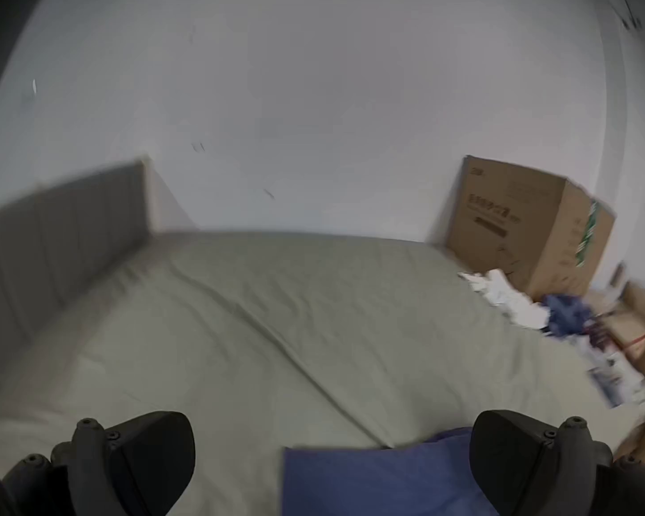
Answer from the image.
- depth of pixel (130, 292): 53.8 cm
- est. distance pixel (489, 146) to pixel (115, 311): 165.0 cm
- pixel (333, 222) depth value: 117.0 cm
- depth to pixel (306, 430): 29.9 cm
